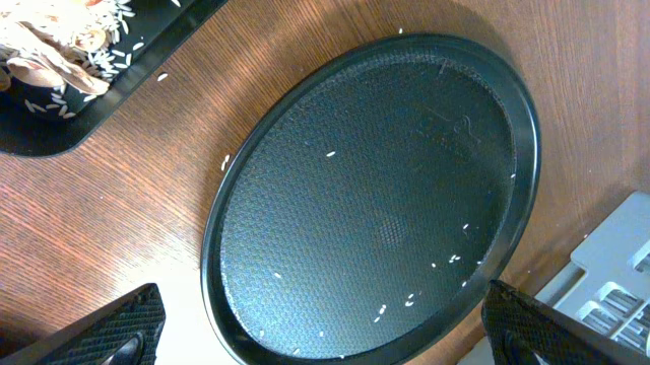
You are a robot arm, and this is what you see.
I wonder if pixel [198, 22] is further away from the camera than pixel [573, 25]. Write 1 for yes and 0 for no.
0
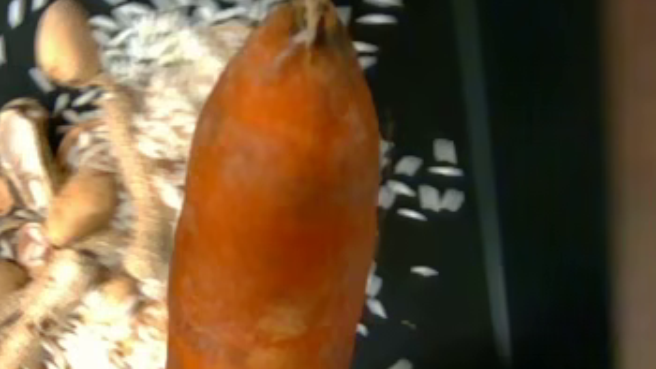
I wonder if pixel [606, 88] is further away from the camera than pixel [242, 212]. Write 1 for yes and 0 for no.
1
